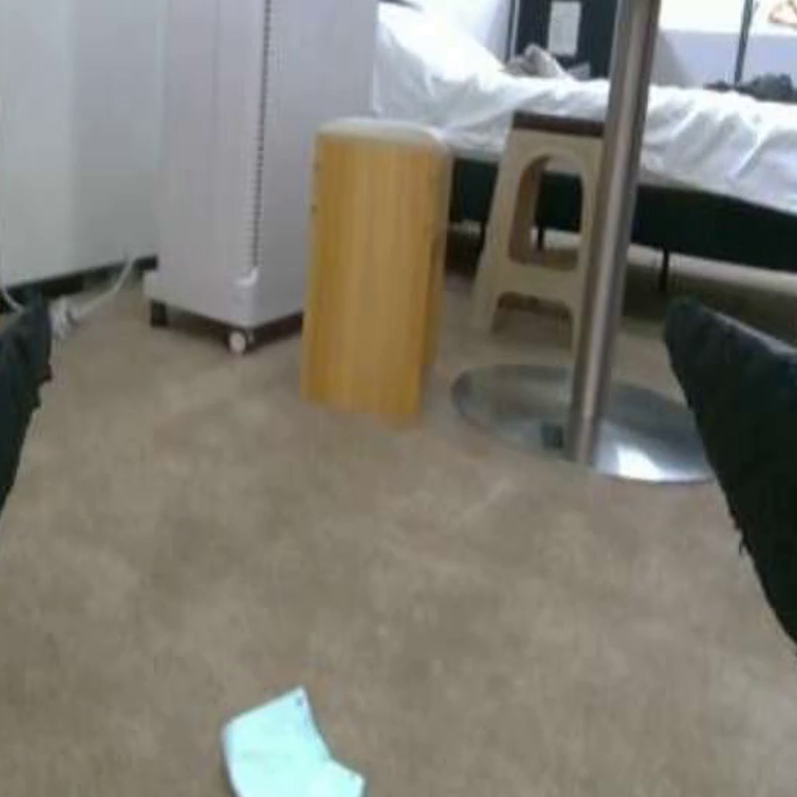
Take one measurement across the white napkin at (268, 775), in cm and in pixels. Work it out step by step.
Actual size ≈ 8.5 cm
Endpoints: (235, 792), (326, 747)
Apparent size = √((326 - 235)² + (792 - 747)²) = 102 px
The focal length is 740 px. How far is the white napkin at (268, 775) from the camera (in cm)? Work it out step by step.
Depth = focal length × actual size / apparent size = 740 × 8.5 / 102 = 61.7 cm
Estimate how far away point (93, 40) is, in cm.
193.7
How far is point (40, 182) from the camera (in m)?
1.845
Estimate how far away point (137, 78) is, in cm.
208.4
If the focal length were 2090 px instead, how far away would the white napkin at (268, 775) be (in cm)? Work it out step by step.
Depth = focal length × actual size / apparent size = 2090 × 8.5 / 102 = 174.2 cm
